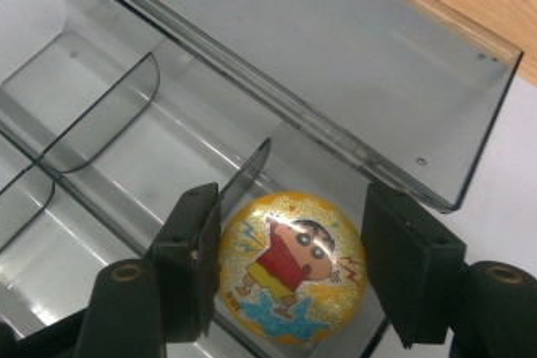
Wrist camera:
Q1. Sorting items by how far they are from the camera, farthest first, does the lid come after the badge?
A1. no

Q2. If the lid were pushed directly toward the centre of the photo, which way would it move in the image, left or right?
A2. left

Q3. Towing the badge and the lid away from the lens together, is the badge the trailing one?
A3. yes

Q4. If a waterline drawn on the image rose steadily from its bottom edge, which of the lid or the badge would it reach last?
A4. the lid

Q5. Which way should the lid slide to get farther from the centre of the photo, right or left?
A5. right

